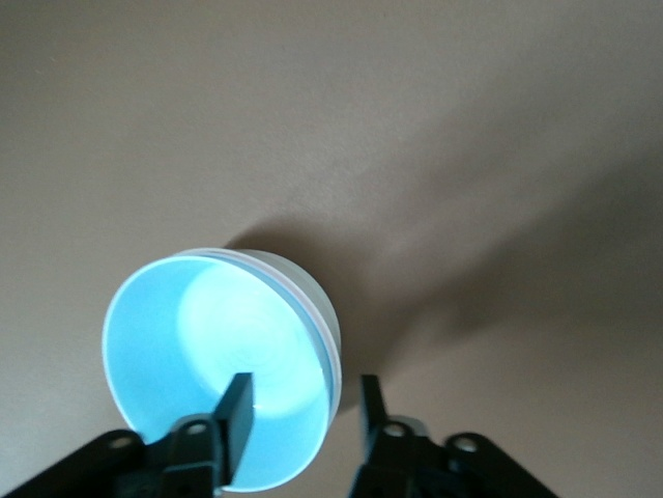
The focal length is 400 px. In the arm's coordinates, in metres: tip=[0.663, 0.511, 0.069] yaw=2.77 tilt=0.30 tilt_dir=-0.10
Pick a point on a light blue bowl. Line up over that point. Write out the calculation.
Light blue bowl: pixel (203, 315)
Going straight down, the gripper lands at: (327, 365)
Offset right in the image ≈ -0.086 m
Offset up in the image ≈ 0.006 m
Image right, in the arm's axes = (cos(yaw), sin(yaw)) = (cos(2.77), sin(2.77)) = (-0.932, 0.363)
Image up, in the arm's axes = (-sin(yaw), cos(yaw)) = (-0.363, -0.932)
Move = offset right · image right + offset up · image up = -0.086 · (-0.932, 0.363) + 0.006 · (-0.363, -0.932) = (0.078, -0.037) m
Target = tip + move = (0.663, 0.511) + (0.078, -0.037) = (0.741, 0.474) m
Length of the move = √(0.078² + (-0.037)²) = 0.086 m
Lined up already (within 0.02 m)? 0.086 ≥ 0.02, so no
